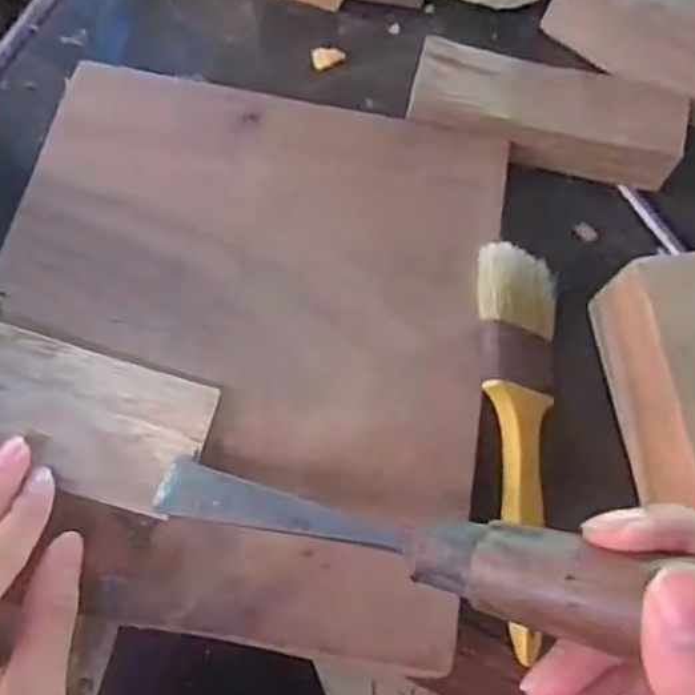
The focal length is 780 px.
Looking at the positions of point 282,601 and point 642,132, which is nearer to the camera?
point 282,601

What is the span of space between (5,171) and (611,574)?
1.099ft

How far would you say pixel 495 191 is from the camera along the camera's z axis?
1.273ft

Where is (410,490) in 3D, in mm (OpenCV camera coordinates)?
(25, 59, 323)

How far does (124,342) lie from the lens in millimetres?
331

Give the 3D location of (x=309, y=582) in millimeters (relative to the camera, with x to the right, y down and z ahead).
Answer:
(-15, 93, 304)

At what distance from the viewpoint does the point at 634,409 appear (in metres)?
0.366

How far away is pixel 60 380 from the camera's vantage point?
31.4 centimetres

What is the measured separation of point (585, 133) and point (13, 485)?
310 millimetres

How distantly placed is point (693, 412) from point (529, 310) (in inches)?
3.09

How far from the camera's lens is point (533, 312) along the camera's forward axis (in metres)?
0.371

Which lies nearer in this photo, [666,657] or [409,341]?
[666,657]

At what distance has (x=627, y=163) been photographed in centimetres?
41.0

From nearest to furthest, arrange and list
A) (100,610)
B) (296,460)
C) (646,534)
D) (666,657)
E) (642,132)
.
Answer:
1. (666,657)
2. (646,534)
3. (100,610)
4. (296,460)
5. (642,132)

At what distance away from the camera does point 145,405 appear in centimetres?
31.8

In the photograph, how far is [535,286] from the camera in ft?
1.229

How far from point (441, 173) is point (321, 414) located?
127mm

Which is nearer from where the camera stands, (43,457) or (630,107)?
(43,457)

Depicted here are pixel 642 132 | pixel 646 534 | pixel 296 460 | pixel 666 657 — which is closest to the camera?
pixel 666 657

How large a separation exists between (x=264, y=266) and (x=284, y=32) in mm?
163

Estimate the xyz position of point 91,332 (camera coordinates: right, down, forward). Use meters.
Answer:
(-0.111, -0.006, 0.330)

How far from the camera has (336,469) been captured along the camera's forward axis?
12.73 inches

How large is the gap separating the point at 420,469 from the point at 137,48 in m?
0.273
